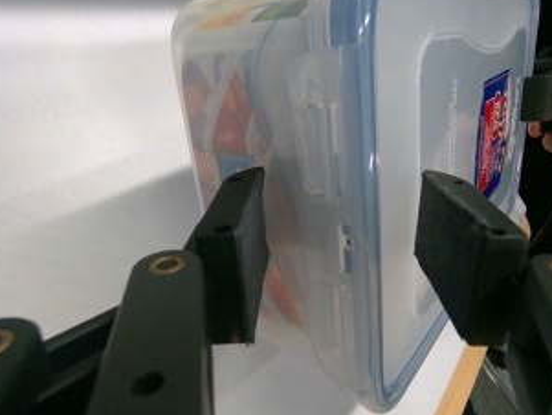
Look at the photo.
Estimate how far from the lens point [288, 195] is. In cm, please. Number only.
11.3
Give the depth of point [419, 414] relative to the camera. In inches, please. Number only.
7.8
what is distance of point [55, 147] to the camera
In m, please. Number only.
0.160
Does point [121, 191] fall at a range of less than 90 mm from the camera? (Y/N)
N
